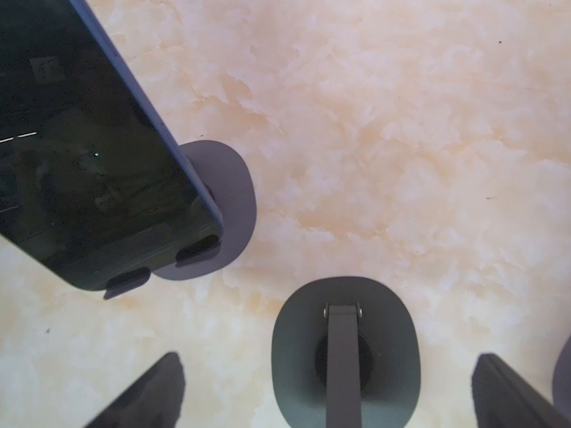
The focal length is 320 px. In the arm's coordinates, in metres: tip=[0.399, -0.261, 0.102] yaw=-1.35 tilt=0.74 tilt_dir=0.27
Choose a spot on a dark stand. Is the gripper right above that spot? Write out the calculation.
Dark stand: at (344, 364)
Going straight down, the gripper lands at: (329, 338)
Error right in the picture ≈ 0.006 m
Error up in the picture ≈ -0.009 m
Picture right, in the arm's axes = (cos(yaw), sin(yaw)) = (cos(-1.35), sin(-1.35)) = (0.219, -0.976)
Picture up, in the arm's axes = (-sin(yaw), cos(yaw)) = (0.976, 0.219)
Move = error right × picture right + error up × picture up = 0.006 × (0.219, -0.976) + (-0.009) × (0.976, 0.219) = (-0.007, -0.008) m
Target = tip + move = (0.399, -0.261) + (-0.007, -0.008) = (0.392, -0.269) m
Distance to move = √((-0.007)² + (-0.008)²) = 0.011 m
Lined up (within 0.02 m)? 0.011 < 0.02, so yes
